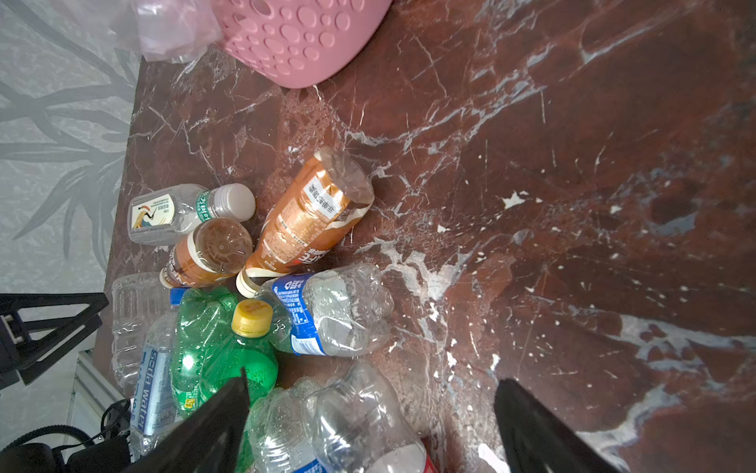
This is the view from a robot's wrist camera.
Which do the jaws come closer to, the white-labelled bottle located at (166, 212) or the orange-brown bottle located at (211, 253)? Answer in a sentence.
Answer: Go with the orange-brown bottle.
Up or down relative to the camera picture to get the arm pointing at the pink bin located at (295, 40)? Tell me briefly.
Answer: In the picture, up.
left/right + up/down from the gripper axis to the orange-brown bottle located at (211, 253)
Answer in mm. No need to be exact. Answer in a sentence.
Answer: It's 149 mm left and 40 mm down in the gripper's frame.
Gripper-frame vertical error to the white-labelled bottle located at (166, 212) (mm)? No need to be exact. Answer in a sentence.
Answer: Move 22 mm down.
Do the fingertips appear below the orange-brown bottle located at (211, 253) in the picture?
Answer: Yes.
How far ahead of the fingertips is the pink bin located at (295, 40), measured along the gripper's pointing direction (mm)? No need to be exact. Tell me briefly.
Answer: Roughly 211 mm ahead of the tips.
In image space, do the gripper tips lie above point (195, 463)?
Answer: Yes.
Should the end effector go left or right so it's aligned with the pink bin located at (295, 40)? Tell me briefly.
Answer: My answer: left.
